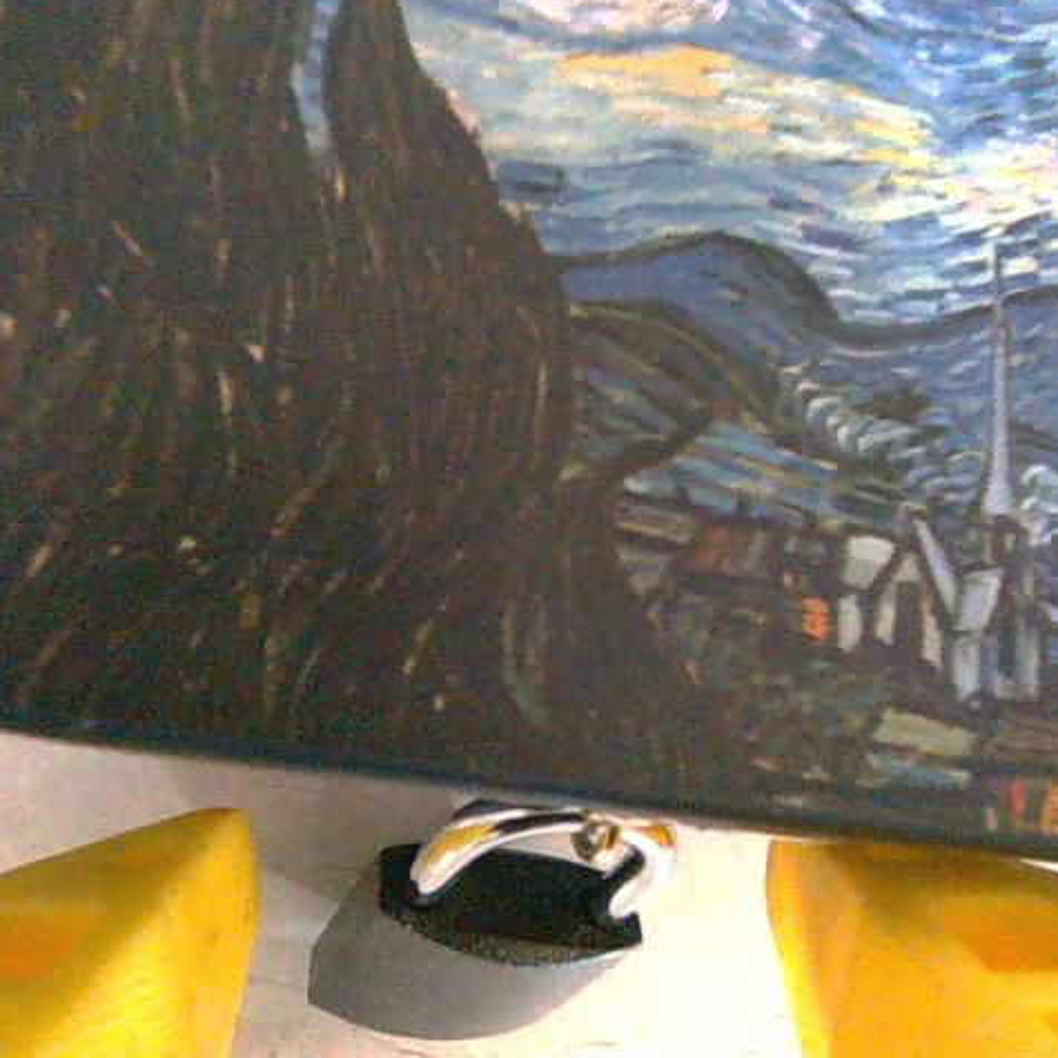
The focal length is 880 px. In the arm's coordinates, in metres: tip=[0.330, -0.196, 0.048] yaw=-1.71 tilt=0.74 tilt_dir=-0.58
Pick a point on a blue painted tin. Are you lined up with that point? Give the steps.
Blue painted tin: at (540, 368)
Where the gripper would land if it went straight down: (474, 842)
Gap right in the image ≈ -0.012 m (measured in the arm's xy plane; from this camera angle, the point appears right of the landing spot)
Gap up in the image ≈ 0.040 m
Image right, in the arm's axes = (cos(yaw), sin(yaw)) = (cos(-1.71), sin(-1.71)) = (-0.139, -0.990)
Image up, in the arm's axes = (-sin(yaw), cos(yaw)) = (0.990, -0.139)
Move = gap right · image right + gap up · image up = -0.012 · (-0.139, -0.990) + 0.040 · (0.990, -0.139) = (0.041, 0.006) m
Target = tip + move = (0.330, -0.196) + (0.041, 0.006) = (0.371, -0.190) m
Length of the move = √(0.041² + 0.006²) = 0.041 m
Lined up (within 0.02 m)? 0.041 ≥ 0.02, so no
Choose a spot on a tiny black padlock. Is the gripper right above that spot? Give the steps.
Tiny black padlock: at (484, 936)
Where the gripper would land if it went straight down: (474, 842)
Gap right in the image ≈ 0.002 m
Gap up in the image ≈ -0.011 m
Image right, in the arm's axes = (cos(yaw), sin(yaw)) = (cos(-1.71), sin(-1.71)) = (-0.139, -0.990)
Image up, in the arm's axes = (-sin(yaw), cos(yaw)) = (0.990, -0.139)
Move = gap right · image right + gap up · image up = 0.002 · (-0.139, -0.990) + (-0.011) · (0.990, -0.139) = (-0.011, 0.000) m
Target = tip + move = (0.330, -0.196) + (-0.011, 0.000) = (0.319, -0.196) m
Length of the move = √((-0.011)² + 0.000²) = 0.011 m
Lined up (within 0.02 m)? 0.011 < 0.02, so yes
